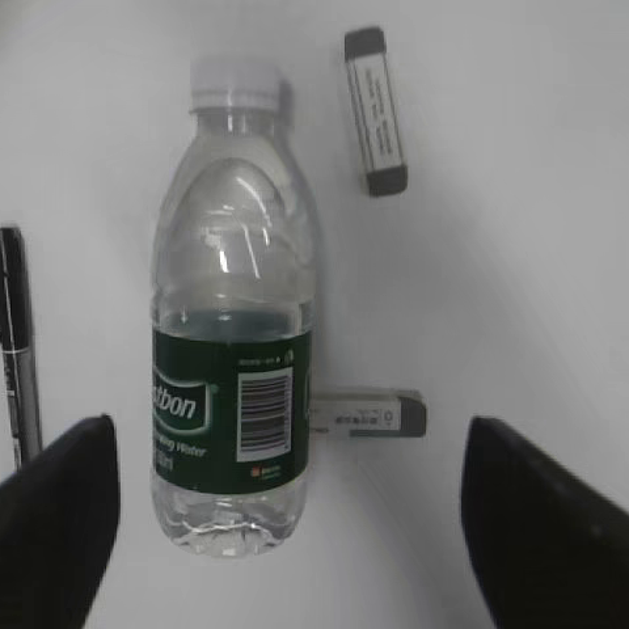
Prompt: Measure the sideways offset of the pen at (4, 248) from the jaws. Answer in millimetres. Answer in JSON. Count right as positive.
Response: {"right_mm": -109}

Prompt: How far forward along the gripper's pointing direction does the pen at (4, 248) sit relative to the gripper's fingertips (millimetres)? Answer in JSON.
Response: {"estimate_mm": 143}

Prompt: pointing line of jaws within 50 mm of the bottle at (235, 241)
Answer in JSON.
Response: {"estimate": true}

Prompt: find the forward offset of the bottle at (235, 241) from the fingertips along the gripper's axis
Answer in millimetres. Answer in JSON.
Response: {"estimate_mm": 107}

